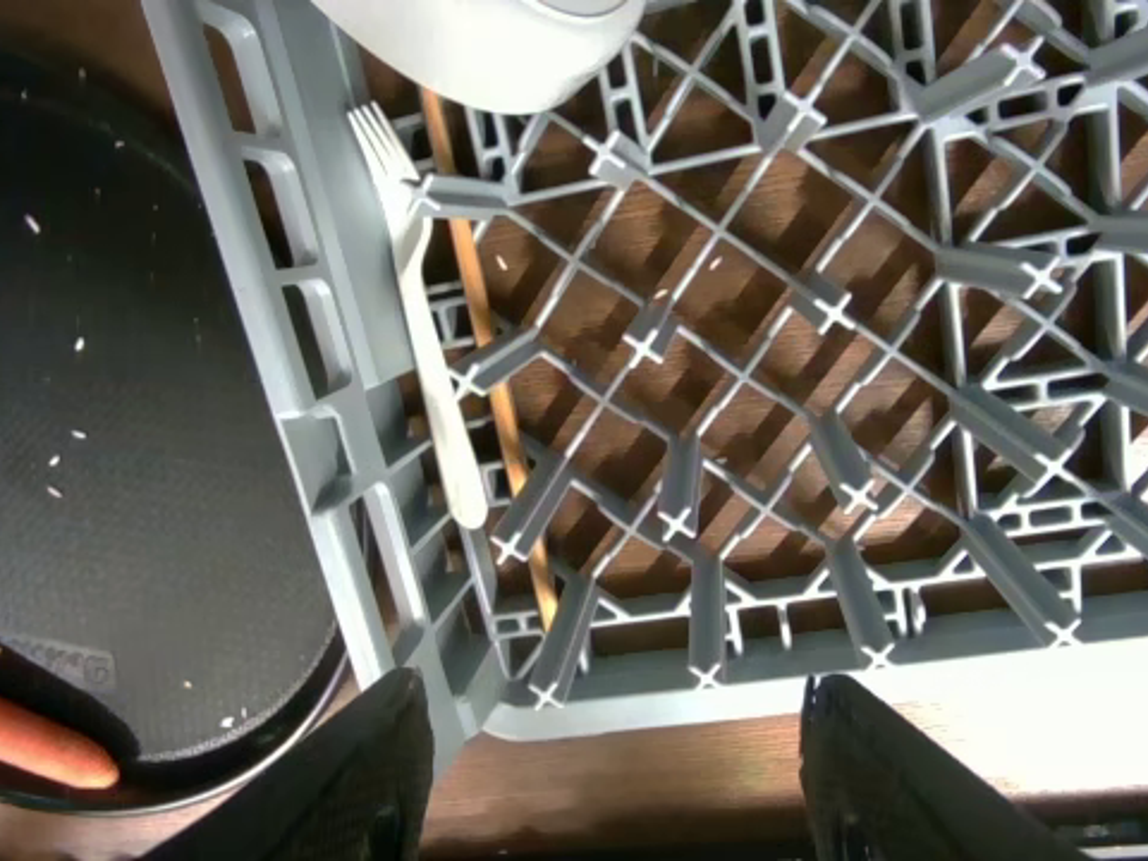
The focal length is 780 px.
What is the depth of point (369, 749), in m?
0.073
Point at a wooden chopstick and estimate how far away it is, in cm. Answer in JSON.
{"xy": [467, 254], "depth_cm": 28.5}
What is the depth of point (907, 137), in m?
0.264
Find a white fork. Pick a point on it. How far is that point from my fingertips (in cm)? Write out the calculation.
Where the fingertips would meet: at (614, 714), depth ≈ 9.5 cm
White fork: at (393, 168), depth ≈ 27.9 cm
Forward = object depth - fingertip depth = 27.9 - 9.5 = 18.4 cm
Right of the fingertips ≈ -8.0 cm
Down from the fingertips ≈ -12.9 cm
Total distance = √(forward² + right² + down²) = √(18.4² + (-8.0)² + (-12.9)²) = 23.9 cm
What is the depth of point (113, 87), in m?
0.306
